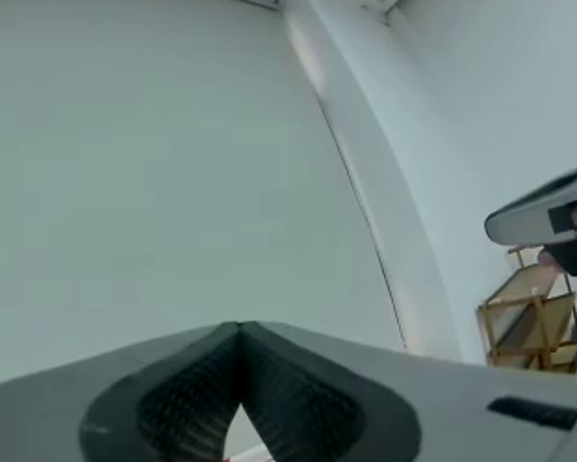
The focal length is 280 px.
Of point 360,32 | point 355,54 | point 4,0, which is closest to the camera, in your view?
point 4,0

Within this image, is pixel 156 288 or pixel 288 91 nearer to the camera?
pixel 156 288

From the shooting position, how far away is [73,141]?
2.057ft

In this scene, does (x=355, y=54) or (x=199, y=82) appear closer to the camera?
(x=199, y=82)

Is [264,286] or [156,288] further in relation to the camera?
[264,286]

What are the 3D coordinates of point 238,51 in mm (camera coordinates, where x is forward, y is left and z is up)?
(1099, 206, 822)

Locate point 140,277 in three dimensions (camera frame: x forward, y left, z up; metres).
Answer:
(0.667, 0.380, -0.132)

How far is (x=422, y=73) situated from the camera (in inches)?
72.74

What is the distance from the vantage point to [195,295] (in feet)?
2.434

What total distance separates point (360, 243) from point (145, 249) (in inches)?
32.50

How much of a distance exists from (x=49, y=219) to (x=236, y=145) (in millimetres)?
649

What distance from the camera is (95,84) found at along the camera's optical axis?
0.696m

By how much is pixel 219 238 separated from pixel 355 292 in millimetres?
562

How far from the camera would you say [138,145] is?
741 mm

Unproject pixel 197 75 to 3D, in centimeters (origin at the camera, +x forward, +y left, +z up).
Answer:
(93.4, 33.9, 60.4)

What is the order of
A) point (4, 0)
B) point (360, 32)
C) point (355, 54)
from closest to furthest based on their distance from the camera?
point (4, 0), point (355, 54), point (360, 32)

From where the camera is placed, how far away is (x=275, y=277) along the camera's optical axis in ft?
2.945

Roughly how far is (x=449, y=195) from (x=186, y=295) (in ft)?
4.230

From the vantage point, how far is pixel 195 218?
796 mm

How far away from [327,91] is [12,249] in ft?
4.854

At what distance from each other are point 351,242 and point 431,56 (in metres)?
1.765

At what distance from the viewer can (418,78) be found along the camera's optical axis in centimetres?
174.2

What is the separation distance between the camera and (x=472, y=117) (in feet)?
5.717
